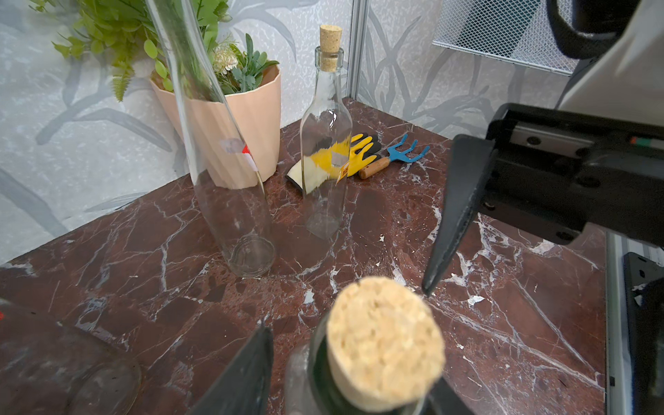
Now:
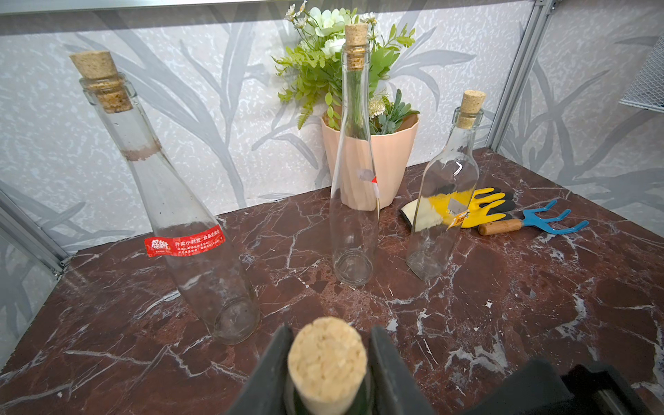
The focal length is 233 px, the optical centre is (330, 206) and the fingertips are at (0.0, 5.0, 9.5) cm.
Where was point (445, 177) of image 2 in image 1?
[321, 131]
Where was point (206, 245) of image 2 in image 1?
out of view
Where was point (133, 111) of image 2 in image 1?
out of view
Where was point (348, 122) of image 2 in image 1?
[185, 78]
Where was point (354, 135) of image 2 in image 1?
[202, 97]
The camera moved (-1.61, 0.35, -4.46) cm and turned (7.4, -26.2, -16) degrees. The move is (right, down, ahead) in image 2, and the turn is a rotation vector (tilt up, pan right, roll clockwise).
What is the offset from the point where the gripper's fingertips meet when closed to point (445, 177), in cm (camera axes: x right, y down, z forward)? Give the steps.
Match in image 1: (321, 131)
Lens distortion: small
With the camera's turn undone = (321, 131) rotated by (-7.4, 26.2, 16) degrees = (450, 173)
Shift in x = 450 - 445 = 5 px, too small to triangulate
Depth by eye ≈ 29.9 cm
Right of the camera ≈ 14.8 cm
Down from the camera ≈ -3.5 cm
Offset = (right, down, depth) - fingertips = (14.8, -3.5, 29.9) - (0.0, 5.0, 9.5) = (14.8, -8.5, 20.4) cm
Would the fingertips close on that exact spot? no
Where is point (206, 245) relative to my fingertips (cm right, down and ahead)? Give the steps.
Match in image 1: out of view, so can't triangulate
Depth by eye ≈ 24.2 cm
Right of the camera ≈ -12.9 cm
Down from the camera ≈ 3.8 cm
Offset = (right, down, depth) - fingertips = (-12.9, 3.8, 24.2) - (0.0, 5.0, 9.5) = (-12.9, -1.2, 14.7) cm
Would the fingertips close on that exact spot? no
